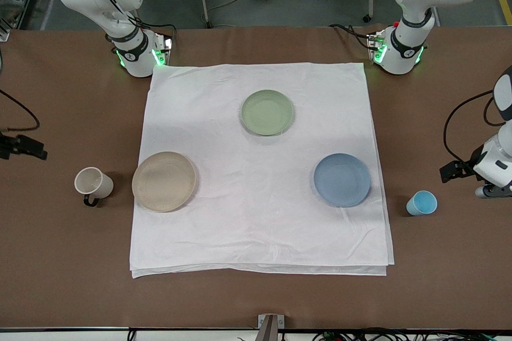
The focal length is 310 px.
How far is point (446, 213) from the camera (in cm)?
107.3
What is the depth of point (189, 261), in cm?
101.0
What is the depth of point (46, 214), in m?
1.10
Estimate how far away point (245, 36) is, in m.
1.35
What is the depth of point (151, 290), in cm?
100.2
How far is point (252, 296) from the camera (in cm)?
99.0
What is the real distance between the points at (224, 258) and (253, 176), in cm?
30.1
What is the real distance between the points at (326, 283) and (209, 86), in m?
0.85
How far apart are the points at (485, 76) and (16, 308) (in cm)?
188.9
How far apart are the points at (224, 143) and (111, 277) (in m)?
0.59
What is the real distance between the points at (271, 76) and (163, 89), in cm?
43.7
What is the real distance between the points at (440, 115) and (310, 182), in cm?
58.0
